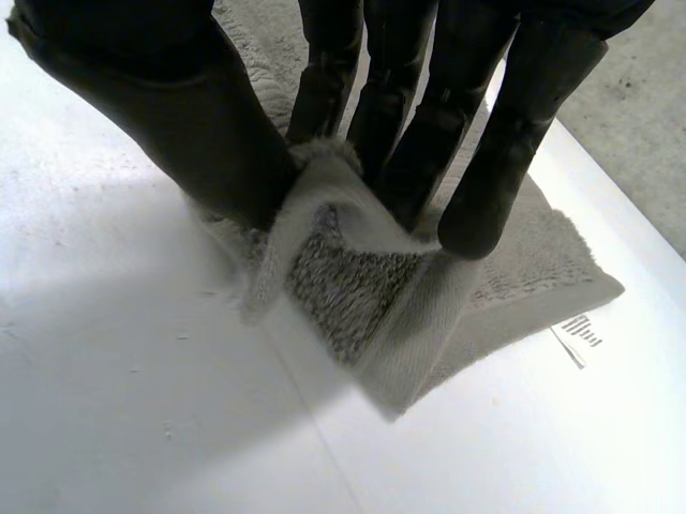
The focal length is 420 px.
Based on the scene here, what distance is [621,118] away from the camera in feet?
1.646

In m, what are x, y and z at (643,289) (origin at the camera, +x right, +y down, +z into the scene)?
(0.230, 0.027, 0.316)

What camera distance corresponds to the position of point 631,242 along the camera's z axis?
1.265 ft

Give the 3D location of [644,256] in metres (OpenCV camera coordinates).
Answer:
(0.277, 0.003, 0.379)

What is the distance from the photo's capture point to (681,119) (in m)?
0.464

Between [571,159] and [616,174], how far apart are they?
0.096 m

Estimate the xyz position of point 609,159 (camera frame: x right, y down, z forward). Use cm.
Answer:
(33.2, -11.6, 51.5)

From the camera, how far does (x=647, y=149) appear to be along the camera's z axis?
0.489 meters

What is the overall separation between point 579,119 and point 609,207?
6.40 inches

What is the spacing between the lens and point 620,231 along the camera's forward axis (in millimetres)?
387

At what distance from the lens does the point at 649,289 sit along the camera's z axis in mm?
323

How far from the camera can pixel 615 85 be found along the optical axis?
0.499m

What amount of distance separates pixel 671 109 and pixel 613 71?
0.257 ft

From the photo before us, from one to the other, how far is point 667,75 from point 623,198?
140mm

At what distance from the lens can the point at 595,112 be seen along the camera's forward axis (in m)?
0.518

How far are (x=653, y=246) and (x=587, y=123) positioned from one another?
0.188m

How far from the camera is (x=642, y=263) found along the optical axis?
36.1cm
